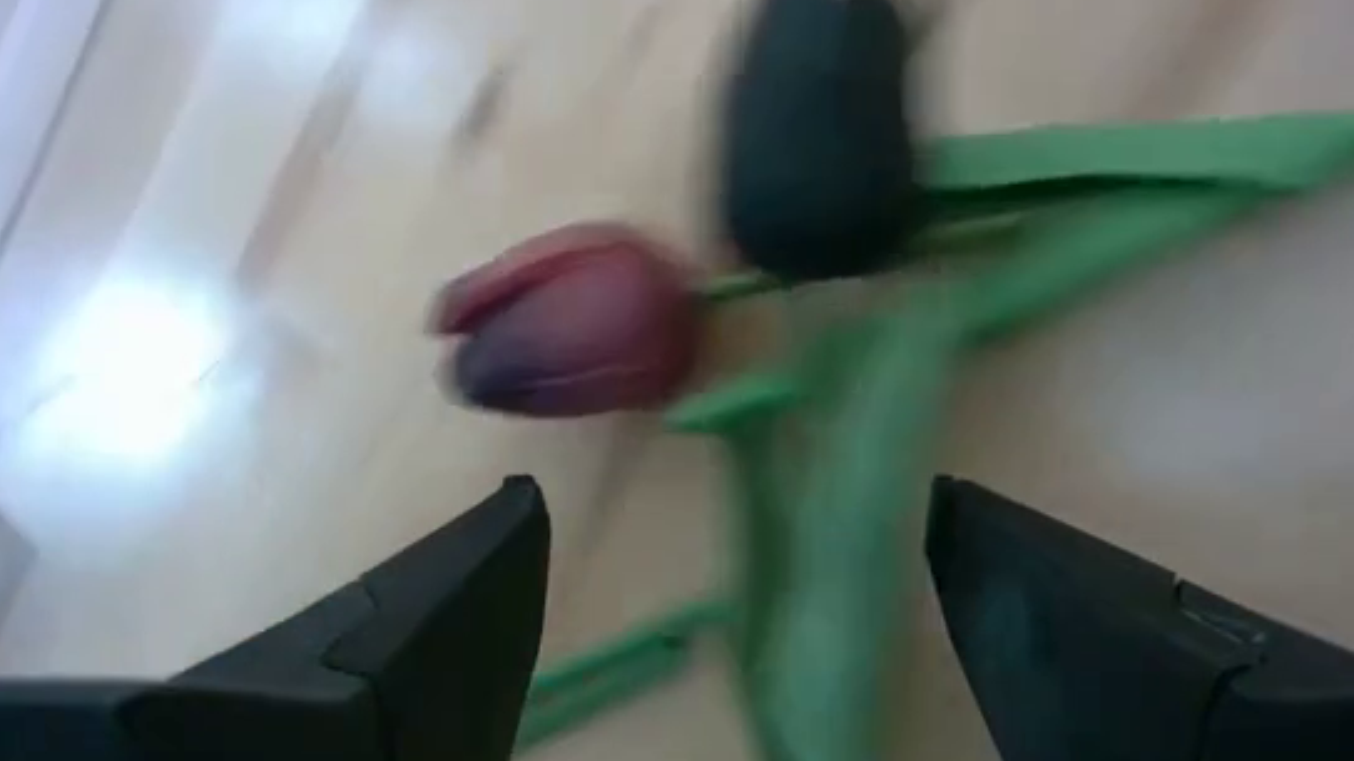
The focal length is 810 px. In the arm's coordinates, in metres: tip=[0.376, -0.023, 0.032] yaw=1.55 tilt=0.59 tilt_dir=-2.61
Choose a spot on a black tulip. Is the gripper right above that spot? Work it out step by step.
Black tulip: at (815, 88)
Going straight down, the gripper lands at: (792, 505)
Offset right in the image ≈ 0.013 m
Offset up in the image ≈ 0.056 m
Image right, in the arm's axes = (cos(yaw), sin(yaw)) = (cos(1.55), sin(1.55)) = (0.021, 1.000)
Image up, in the arm's axes = (-sin(yaw), cos(yaw)) = (-1.000, 0.021)
Move = offset right · image right + offset up · image up = 0.013 · (0.021, 1.000) + 0.056 · (-1.000, 0.021) = (-0.056, 0.014) m
Target = tip + move = (0.376, -0.023) + (-0.056, 0.014) = (0.320, -0.009) m
Distance to move = √((-0.056)² + 0.014²) = 0.058 m
Lined up (within 0.02 m)? 0.058 ≥ 0.02, so no
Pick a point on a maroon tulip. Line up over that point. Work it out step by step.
Maroon tulip: at (571, 322)
Going straight down, the gripper lands at: (792, 505)
Offset right in the image ≈ -0.030 m
Offset up in the image ≈ 0.029 m
Image right, in the arm's axes = (cos(yaw), sin(yaw)) = (cos(1.55), sin(1.55)) = (0.021, 1.000)
Image up, in the arm's axes = (-sin(yaw), cos(yaw)) = (-1.000, 0.021)
Move = offset right · image right + offset up · image up = -0.030 · (0.021, 1.000) + 0.029 · (-1.000, 0.021) = (-0.030, -0.029) m
Target = tip + move = (0.376, -0.023) + (-0.030, -0.029) = (0.346, -0.052) m
Distance to move = √((-0.030)² + (-0.029)²) = 0.042 m
Lined up already (within 0.02 m)? 0.042 ≥ 0.02, so no
